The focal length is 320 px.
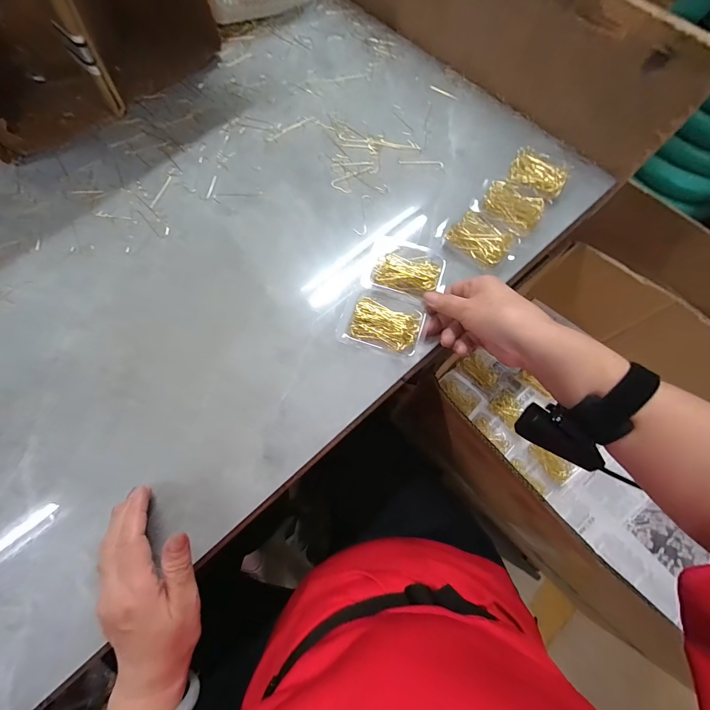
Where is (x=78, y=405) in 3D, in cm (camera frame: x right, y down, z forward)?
(-29.2, 5.4, 33.9)

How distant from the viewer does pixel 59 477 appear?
319 mm

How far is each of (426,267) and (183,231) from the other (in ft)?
1.018

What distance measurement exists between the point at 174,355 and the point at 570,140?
61.0cm

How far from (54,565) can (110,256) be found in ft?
1.098

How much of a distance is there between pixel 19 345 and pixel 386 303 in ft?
1.376

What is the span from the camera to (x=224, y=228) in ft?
1.351

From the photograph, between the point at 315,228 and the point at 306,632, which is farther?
the point at 315,228

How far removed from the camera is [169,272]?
1.284 ft

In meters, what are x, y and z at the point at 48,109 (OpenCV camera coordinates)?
(-0.470, -0.376, 0.491)

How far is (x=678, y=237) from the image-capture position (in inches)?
32.12

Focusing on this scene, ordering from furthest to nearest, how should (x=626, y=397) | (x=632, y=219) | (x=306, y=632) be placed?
(x=632, y=219)
(x=306, y=632)
(x=626, y=397)

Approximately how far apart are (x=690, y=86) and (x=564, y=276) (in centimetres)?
25.3

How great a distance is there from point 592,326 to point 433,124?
0.437 metres

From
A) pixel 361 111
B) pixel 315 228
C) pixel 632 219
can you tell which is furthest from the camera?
pixel 632 219

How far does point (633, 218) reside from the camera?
34.63 inches

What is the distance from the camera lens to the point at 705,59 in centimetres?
32.1

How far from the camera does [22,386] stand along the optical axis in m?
0.348

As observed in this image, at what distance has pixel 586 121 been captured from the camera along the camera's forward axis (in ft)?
1.409

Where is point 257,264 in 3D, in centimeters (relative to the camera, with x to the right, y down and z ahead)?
(-12.0, -11.1, 39.4)

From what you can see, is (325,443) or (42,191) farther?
(42,191)

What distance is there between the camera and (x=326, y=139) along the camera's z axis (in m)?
0.463

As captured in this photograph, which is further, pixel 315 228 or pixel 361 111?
pixel 361 111
